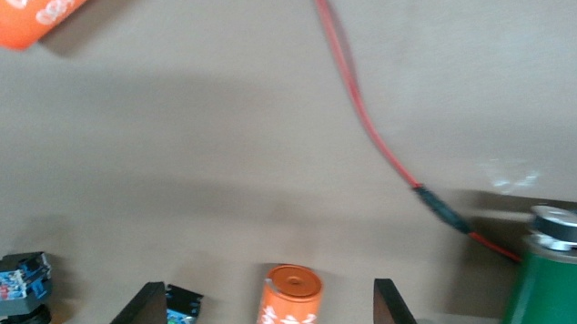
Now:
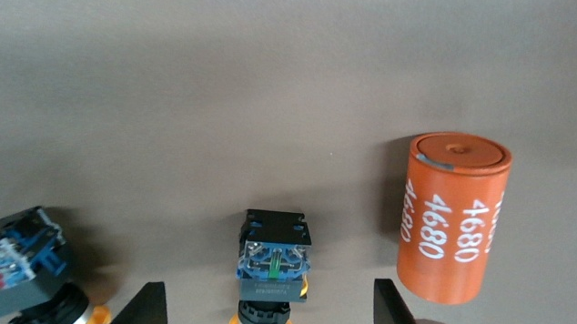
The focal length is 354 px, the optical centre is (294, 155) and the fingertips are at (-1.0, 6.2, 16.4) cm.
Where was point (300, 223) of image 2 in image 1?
[197, 301]
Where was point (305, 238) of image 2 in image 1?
[193, 313]
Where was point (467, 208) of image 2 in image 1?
[283, 319]
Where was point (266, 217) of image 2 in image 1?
[177, 292]
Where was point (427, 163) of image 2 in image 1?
[269, 285]
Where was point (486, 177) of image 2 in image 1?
[295, 303]
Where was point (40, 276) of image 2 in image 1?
[29, 296]
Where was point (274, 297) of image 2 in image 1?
out of view
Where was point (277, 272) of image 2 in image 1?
out of view
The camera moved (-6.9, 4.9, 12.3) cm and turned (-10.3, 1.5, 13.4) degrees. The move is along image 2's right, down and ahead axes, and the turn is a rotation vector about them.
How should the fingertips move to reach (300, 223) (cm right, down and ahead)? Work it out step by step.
Same point in image 1: (197, 301)
Lens distortion: small
Without the rotation = (197, 301) rotated by (10.3, -1.5, -13.4) degrees = (221, 250)
Shift in x = 221 - 300 = -79 px
Pixels from centre = 221 - 294 = -73 px
Depth = (focal length · move right - pixels from centre · move ahead) / shift = (354 · (-6.9) - (-73) · 12.3) / (-79) = (-2442.6 - (-897.9)) / (-79) = -1544.7 / (-79) = 19.6 cm
Right of the camera = (x - centre x) · depth / focal length = (300 - 294) · 19.6 / 354 = 0.3 cm
Down from the camera = (y - centre y) · depth / focal length = (223 - 155) · 19.6 / 354 = 3.8 cm
From the fingertips = (right, down, depth) - fingertips = (0.3, 3.8, 19.6) - (-1.0, 6.2, 16.4) = (1.3, -2.4, 3.2) cm
Between the fingers? no
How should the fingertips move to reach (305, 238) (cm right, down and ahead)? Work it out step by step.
Same point in image 1: (193, 313)
Lens distortion: small
Without the rotation = (193, 313) rotated by (10.3, -1.5, -13.4) degrees = (220, 261)
Shift in x = 220 - 305 = -85 px
Pixels from centre = 220 - 294 = -74 px
Depth = (focal length · move right - pixels from centre · move ahead) / shift = (354 · (-6.9) - (-74) · 12.3) / (-85) = (-2442.6 - (-910.2)) / (-85) = -1532.4 / (-85) = 18.0 cm
Right of the camera = (x - centre x) · depth / focal length = (305 - 294) · 18.0 / 354 = 0.6 cm
Down from the camera = (y - centre y) · depth / focal length = (238 - 155) · 18.0 / 354 = 4.2 cm
From the fingertips = (right, down, depth) - fingertips = (0.6, 4.2, 18.0) - (-1.0, 6.2, 16.4) = (1.6, -2.0, 1.6) cm
Between the fingers? no
